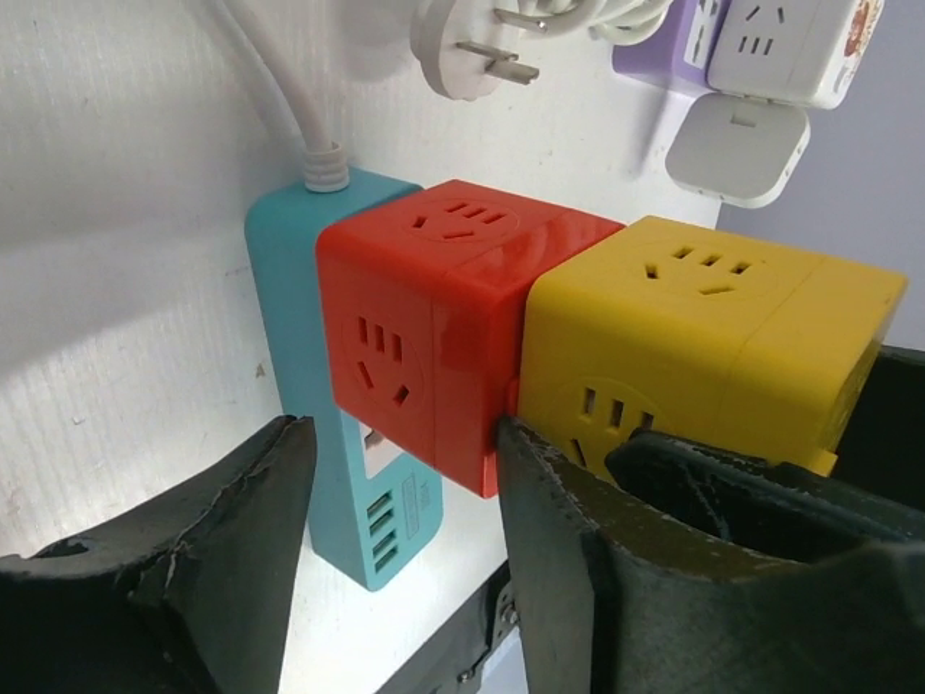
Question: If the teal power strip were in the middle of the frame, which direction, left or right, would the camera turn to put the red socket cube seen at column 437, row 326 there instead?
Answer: Right

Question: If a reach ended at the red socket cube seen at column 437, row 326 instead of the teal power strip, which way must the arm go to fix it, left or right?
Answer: Left

